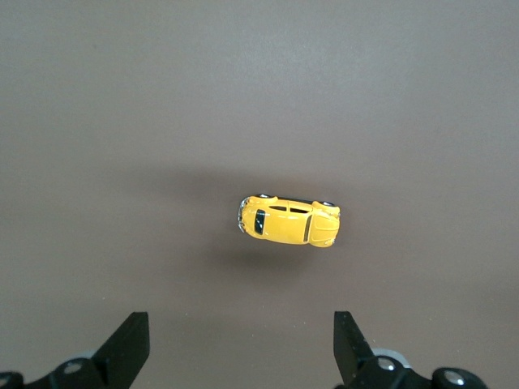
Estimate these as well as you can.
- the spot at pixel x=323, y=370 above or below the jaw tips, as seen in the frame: below
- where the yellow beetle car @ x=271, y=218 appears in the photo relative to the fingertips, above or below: above
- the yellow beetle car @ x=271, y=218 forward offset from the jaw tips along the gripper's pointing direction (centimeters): 16.0
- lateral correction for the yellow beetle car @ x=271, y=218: right
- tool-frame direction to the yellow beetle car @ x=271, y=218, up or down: up
